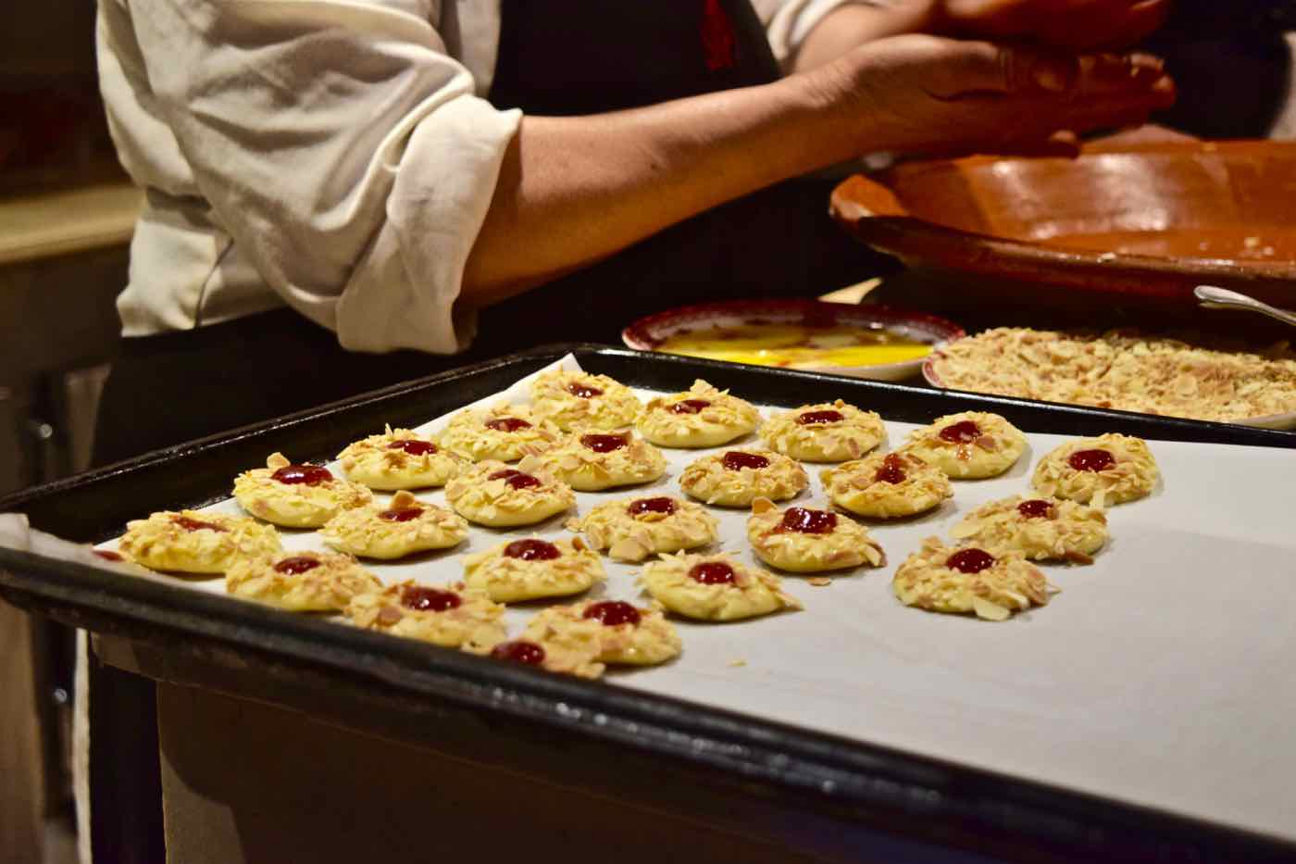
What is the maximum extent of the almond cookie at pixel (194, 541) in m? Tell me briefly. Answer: I'd say 0.063 m.
